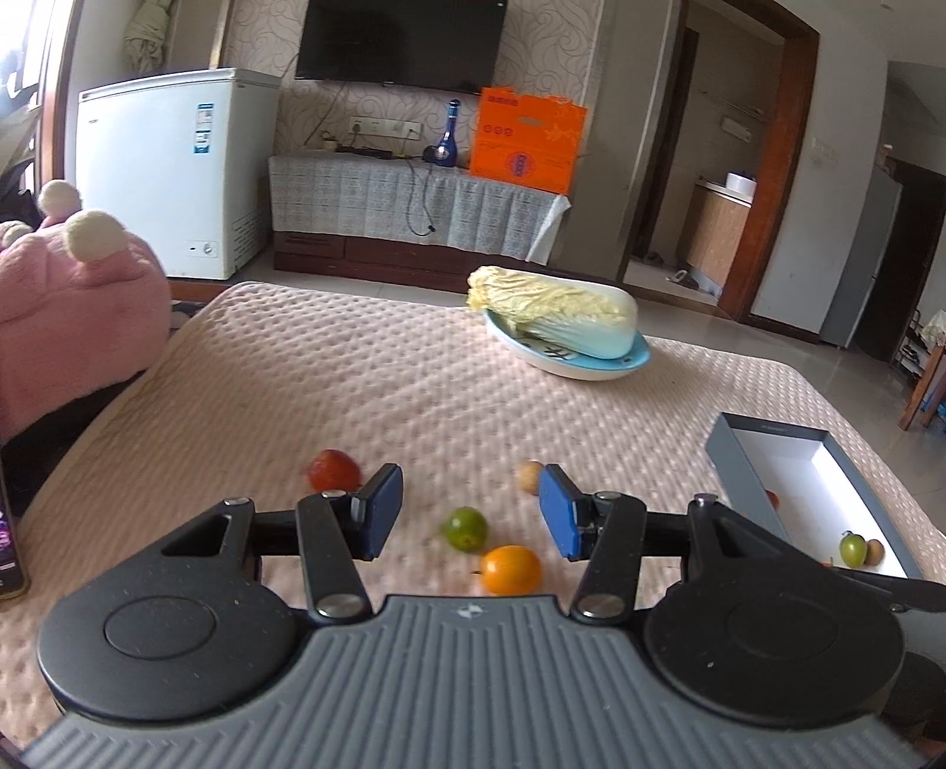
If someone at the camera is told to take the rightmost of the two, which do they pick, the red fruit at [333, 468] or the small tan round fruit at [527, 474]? The small tan round fruit
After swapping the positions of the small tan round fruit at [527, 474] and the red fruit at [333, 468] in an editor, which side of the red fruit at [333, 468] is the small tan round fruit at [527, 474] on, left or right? Left
